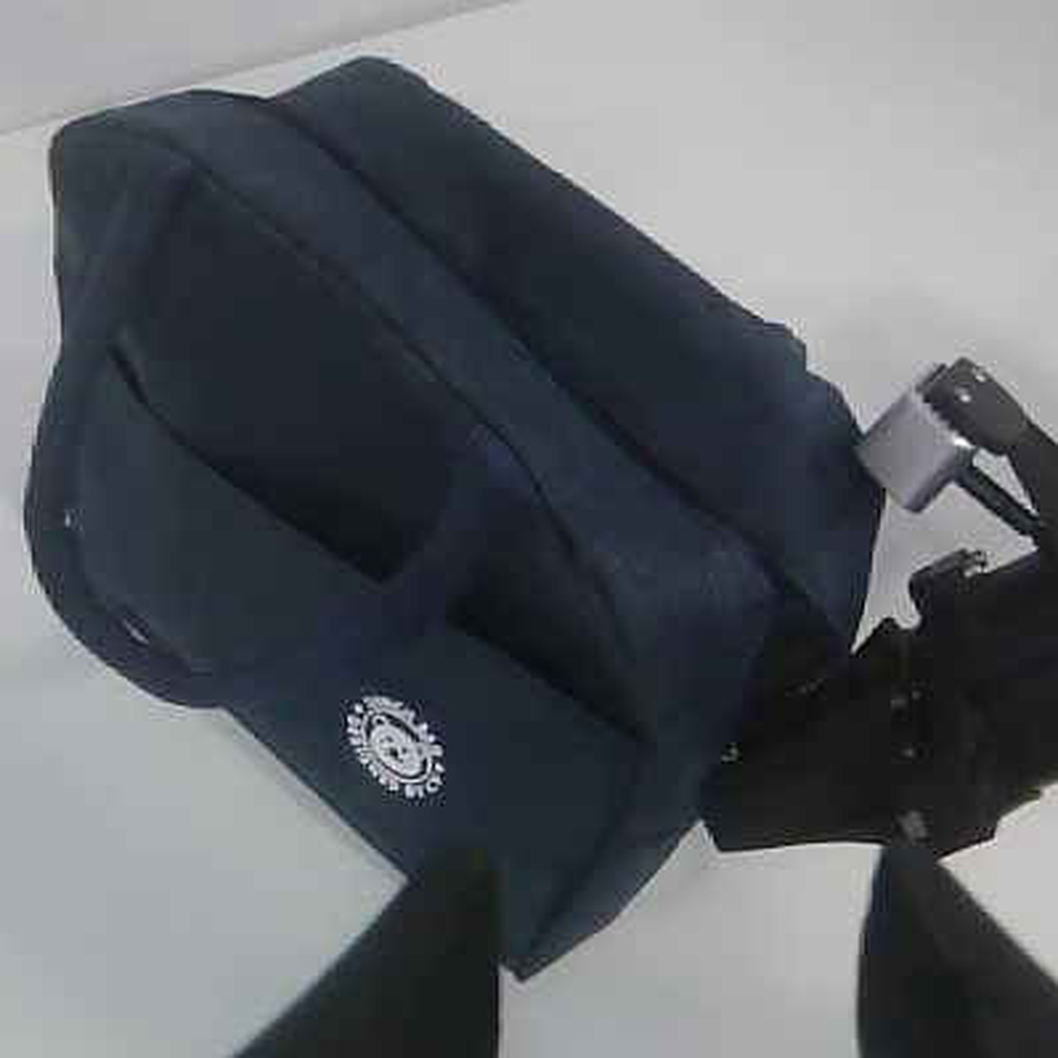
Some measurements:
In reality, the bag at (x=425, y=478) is 21.4 cm wide.
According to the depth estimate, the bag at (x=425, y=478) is 30.2 cm from the camera.
